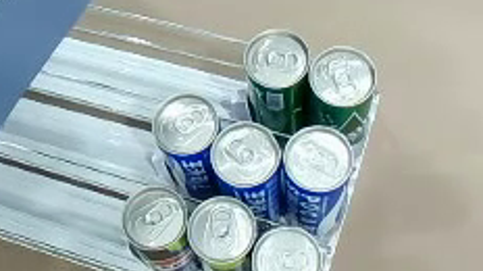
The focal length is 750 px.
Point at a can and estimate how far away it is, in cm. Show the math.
Position in the image: (157, 211)
Edges: (128, 241), (185, 230)
Apparent size = sqrt((185 - 128)^2 + (241 - 230)^2) = 58 px
True size ≈ 4.4 cm
Distance = focal length * true size / apparent size = 750 * 4.4 / 58 = 56.9 cm
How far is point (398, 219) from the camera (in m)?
0.662
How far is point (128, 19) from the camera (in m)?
0.756
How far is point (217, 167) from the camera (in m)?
0.551
